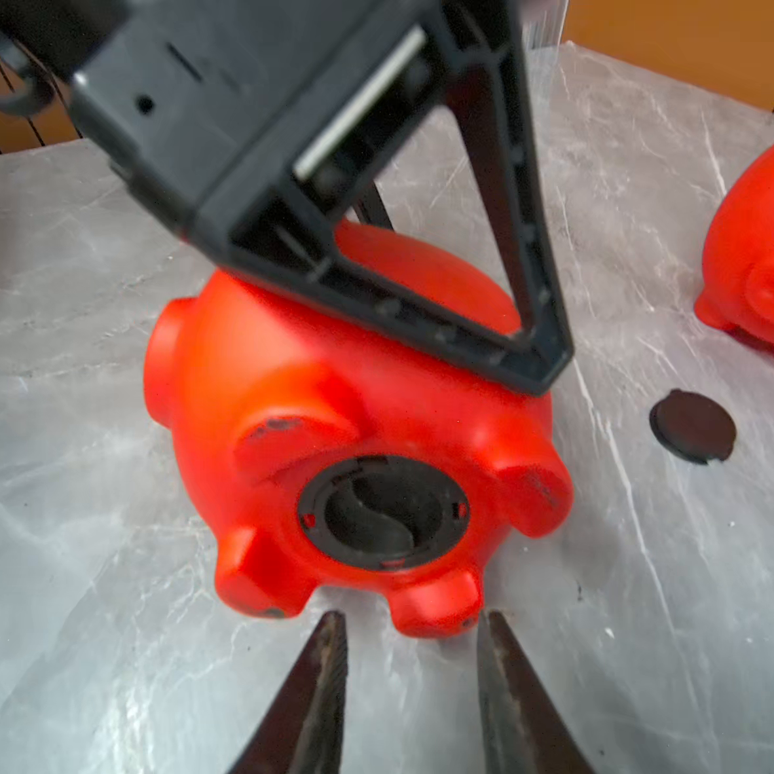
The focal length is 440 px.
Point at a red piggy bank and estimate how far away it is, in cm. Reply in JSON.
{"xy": [367, 465], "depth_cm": 10.1}
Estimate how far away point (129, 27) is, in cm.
6.8
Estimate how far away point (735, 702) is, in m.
0.14
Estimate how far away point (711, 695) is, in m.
0.14
